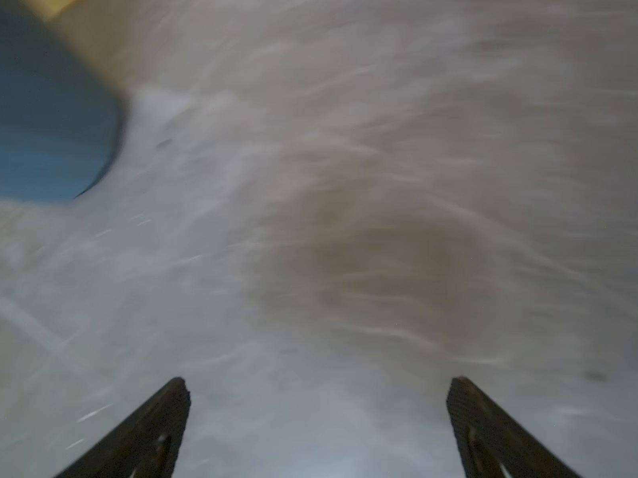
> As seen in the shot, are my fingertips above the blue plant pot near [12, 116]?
No
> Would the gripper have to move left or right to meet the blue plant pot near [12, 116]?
Left
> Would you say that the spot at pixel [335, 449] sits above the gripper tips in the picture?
No
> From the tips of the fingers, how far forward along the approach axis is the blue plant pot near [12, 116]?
8.3 centimeters
